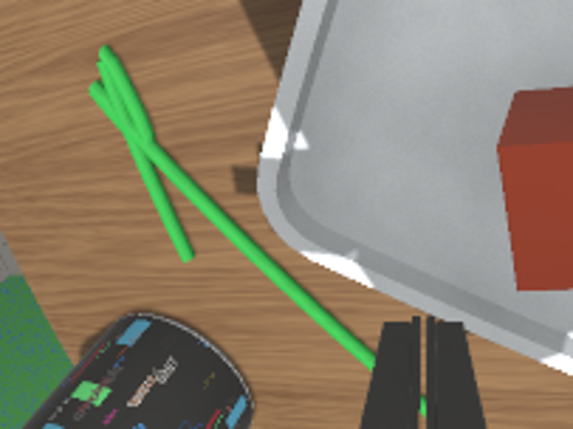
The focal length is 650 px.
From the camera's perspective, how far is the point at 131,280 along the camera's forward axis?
10.26 inches

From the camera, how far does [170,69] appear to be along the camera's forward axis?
20.1 centimetres

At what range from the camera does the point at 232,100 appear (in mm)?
197

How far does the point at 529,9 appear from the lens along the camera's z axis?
5.66 inches
